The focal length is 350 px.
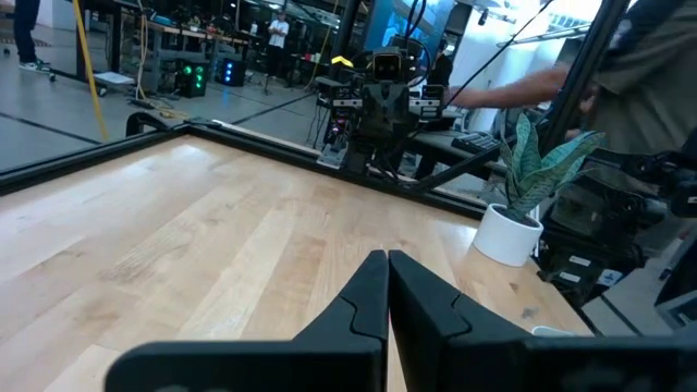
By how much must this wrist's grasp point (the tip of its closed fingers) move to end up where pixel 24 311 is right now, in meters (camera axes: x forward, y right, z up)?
(0.148, -0.252, -0.064)

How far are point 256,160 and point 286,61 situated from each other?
3.88 m

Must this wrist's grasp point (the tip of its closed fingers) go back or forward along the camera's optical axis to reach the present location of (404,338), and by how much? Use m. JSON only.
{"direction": "back", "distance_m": 0.026}

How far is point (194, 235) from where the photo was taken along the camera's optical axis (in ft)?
1.35

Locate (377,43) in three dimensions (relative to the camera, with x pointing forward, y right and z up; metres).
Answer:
(1.230, 0.091, 0.548)

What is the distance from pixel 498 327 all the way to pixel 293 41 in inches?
178.63

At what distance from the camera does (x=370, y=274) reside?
87 millimetres

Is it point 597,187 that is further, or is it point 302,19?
point 302,19

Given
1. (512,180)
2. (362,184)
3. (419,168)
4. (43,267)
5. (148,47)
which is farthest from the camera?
(148,47)

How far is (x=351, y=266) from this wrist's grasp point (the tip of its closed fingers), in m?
0.34

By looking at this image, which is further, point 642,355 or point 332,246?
point 332,246

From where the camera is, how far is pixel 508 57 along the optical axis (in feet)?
12.04

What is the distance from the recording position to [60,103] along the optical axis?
2.88 metres

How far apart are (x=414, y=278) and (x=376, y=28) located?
49.84 inches

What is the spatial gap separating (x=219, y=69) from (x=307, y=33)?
3.721 ft

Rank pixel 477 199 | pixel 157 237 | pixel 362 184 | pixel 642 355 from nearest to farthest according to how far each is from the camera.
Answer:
pixel 642 355 < pixel 157 237 < pixel 362 184 < pixel 477 199

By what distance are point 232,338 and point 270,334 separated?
0.105ft

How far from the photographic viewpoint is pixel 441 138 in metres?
1.29

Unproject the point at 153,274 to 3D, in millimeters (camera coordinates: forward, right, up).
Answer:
(332, -188, -72)

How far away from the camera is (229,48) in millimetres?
4168

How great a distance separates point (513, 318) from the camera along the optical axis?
0.44 metres

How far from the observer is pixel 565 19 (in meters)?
3.49

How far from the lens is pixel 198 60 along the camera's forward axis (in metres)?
3.71

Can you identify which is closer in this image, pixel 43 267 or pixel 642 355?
pixel 642 355

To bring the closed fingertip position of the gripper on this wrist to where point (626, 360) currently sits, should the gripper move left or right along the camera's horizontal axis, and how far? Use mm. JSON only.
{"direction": "right", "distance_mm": 18}

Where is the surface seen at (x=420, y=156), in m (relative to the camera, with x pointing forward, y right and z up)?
(1.260, 0.248, 0.155)

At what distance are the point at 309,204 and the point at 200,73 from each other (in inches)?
148.66
